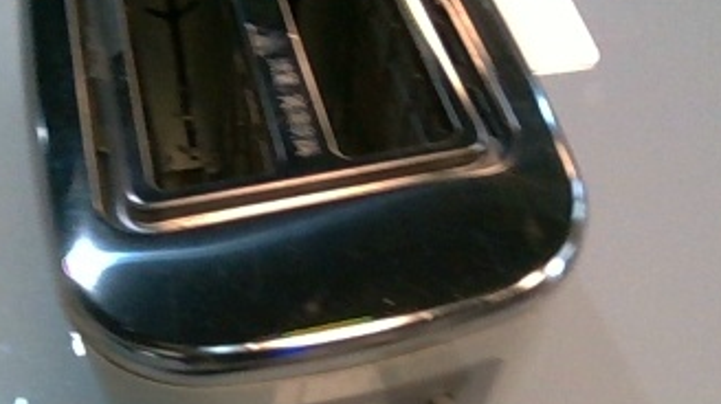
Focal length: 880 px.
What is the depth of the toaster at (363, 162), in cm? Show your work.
Real span ≈ 14.5 cm
Opposite edges: (52, 219), (558, 127)
Span in pixels = sqrt((558 - 52)^2 + (219 - 127)^2) = 514 px
Depth = focal length * real span / span in pixels = 880 * 14.5 / 514 = 24.8 cm
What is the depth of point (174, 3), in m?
0.357
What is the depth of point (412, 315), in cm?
22.0
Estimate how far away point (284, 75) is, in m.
0.267
